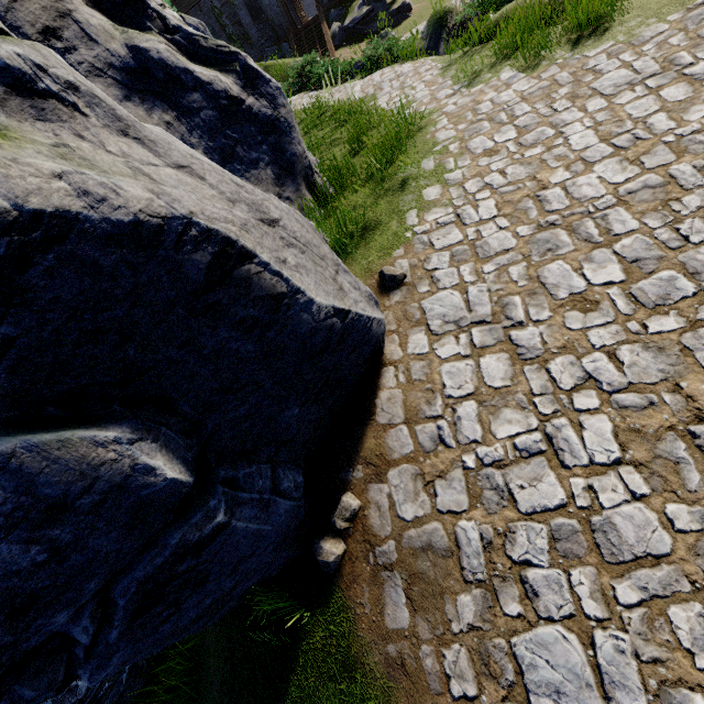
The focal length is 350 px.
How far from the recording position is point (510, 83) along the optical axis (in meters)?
5.67

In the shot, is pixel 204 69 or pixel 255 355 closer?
pixel 255 355

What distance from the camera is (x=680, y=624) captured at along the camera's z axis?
2041 millimetres

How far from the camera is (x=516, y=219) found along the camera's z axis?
12.9ft

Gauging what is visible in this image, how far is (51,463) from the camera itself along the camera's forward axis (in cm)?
150

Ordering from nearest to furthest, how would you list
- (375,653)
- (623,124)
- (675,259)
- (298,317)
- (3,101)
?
(3,101), (298,317), (375,653), (675,259), (623,124)

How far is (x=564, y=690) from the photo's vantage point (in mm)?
2141

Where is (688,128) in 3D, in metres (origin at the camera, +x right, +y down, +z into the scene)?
(3.45, -2.30, 3.61)

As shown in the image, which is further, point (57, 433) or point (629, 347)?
point (629, 347)

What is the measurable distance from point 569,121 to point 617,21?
238 cm

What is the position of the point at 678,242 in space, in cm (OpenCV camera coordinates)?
(282, -95, 304)

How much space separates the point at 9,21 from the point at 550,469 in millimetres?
6107

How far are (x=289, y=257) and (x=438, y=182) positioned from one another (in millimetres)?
3515

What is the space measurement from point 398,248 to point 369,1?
36.6m

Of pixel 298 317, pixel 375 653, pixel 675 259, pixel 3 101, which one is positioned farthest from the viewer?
pixel 675 259

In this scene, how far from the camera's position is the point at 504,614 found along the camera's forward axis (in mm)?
2406

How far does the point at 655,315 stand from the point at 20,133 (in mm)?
4087

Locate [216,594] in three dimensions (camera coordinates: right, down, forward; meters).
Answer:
(-0.91, 1.63, 2.36)

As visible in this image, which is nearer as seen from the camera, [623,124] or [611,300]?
[611,300]

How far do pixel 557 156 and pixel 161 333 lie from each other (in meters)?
4.74

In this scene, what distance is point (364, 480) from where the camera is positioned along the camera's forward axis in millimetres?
3125

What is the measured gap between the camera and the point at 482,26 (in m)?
7.93

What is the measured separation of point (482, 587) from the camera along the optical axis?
252 centimetres
